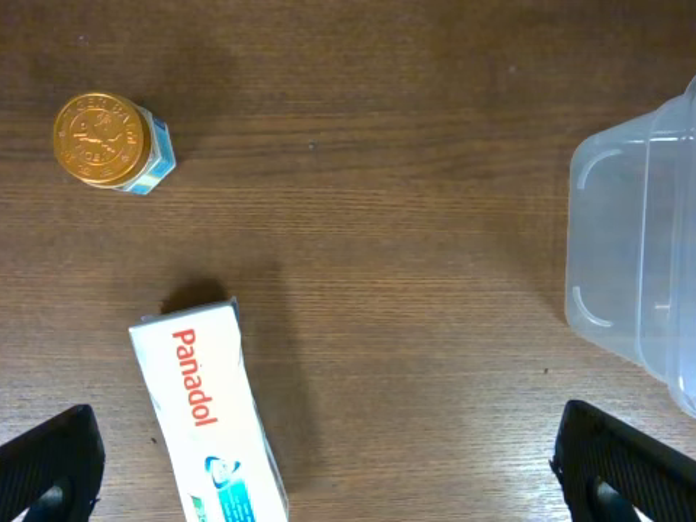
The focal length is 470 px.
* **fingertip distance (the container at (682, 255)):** 5.8 inches
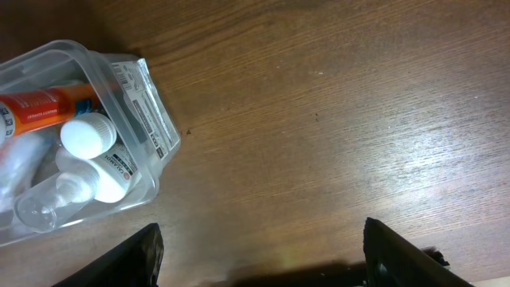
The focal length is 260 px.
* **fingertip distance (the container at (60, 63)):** 8.0 inches
